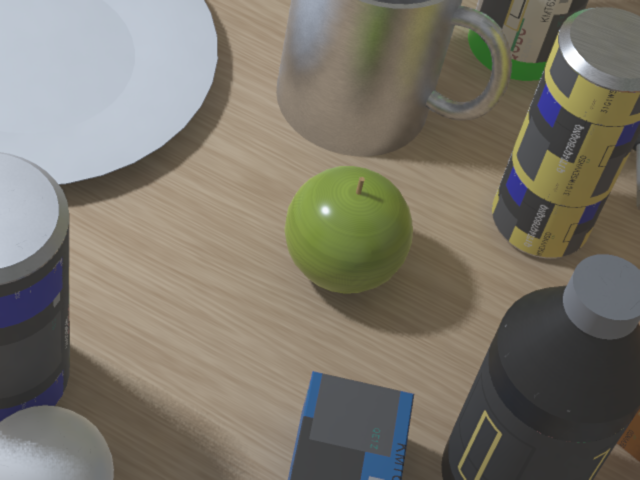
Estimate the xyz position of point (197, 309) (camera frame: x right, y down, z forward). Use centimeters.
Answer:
(-5.9, 3.4, 66.1)

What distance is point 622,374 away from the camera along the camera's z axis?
1.722 feet

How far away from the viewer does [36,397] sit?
23.28 inches

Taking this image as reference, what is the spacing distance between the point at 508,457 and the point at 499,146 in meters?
0.24

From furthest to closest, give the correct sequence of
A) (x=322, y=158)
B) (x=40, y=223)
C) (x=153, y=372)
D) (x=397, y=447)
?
(x=322, y=158) > (x=153, y=372) > (x=397, y=447) > (x=40, y=223)

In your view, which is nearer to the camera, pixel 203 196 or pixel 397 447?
pixel 397 447

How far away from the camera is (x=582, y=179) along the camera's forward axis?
2.149ft

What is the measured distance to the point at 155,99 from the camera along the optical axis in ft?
2.37

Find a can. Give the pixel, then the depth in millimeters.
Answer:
[573, 135], 634 millimeters

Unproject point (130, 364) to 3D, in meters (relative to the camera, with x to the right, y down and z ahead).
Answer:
(-0.088, 0.058, 0.637)

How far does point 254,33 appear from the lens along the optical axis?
779 millimetres

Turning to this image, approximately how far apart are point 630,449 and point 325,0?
25.8cm

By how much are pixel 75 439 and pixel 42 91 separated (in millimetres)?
241

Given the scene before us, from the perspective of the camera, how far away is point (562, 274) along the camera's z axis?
2.316 feet

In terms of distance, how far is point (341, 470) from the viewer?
57.7 centimetres

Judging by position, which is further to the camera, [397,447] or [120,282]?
[120,282]

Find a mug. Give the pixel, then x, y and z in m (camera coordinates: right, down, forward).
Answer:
[377, 70], at (0.029, -0.084, 0.682)

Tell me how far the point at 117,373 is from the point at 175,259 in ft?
0.23

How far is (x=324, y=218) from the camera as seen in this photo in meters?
0.64
